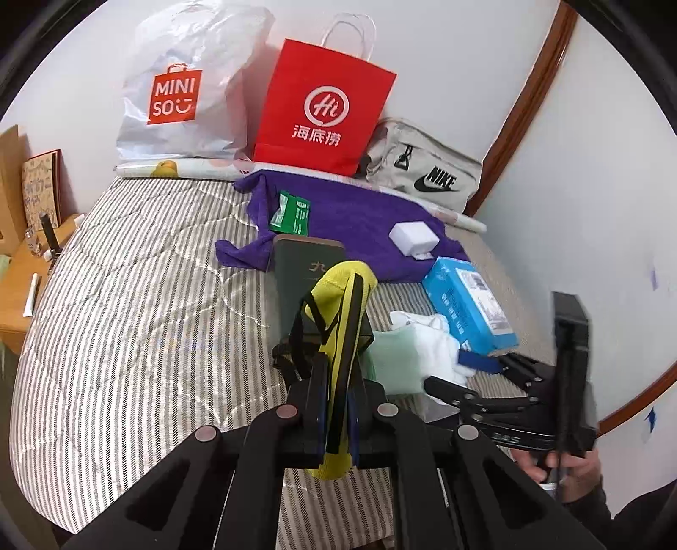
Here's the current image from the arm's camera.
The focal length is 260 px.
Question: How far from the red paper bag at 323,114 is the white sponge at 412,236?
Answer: 289 millimeters

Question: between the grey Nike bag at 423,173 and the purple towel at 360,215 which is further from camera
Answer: the grey Nike bag

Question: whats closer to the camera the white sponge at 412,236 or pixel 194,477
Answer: pixel 194,477

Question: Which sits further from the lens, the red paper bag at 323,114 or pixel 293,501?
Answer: the red paper bag at 323,114

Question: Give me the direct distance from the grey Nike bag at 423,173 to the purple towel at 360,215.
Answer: 223 millimeters

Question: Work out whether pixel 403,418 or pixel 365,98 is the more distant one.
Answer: pixel 365,98

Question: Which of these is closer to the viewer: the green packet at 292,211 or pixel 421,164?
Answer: the green packet at 292,211

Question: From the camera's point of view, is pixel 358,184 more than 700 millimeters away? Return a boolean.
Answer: false

